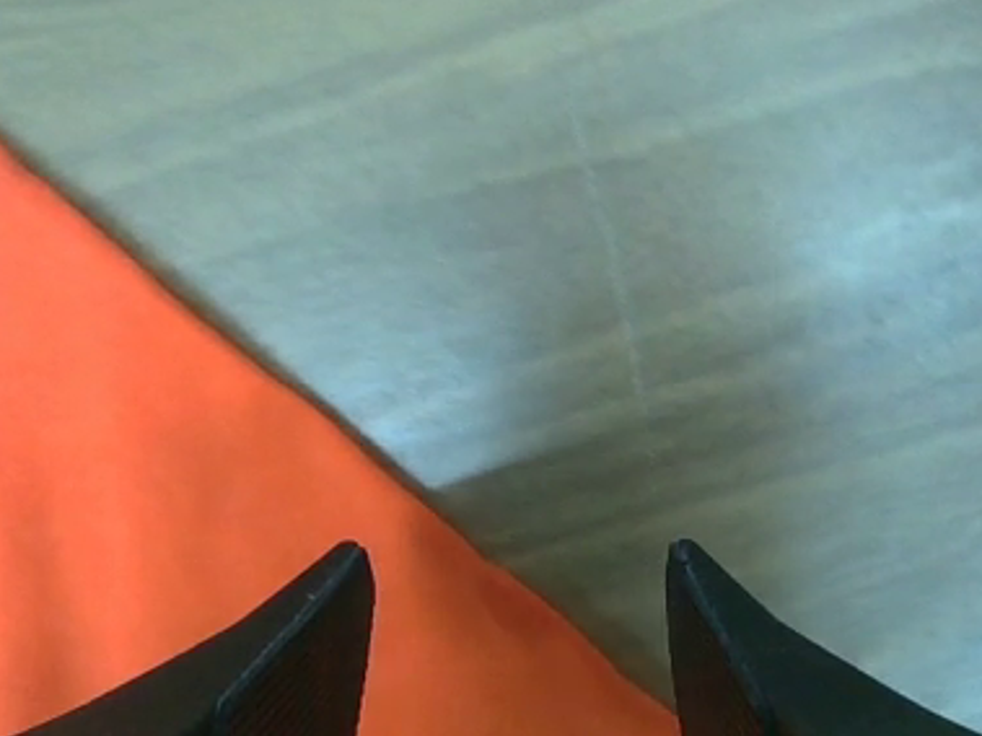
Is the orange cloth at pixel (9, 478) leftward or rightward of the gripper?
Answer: left
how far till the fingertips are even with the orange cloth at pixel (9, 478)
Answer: 2.7cm
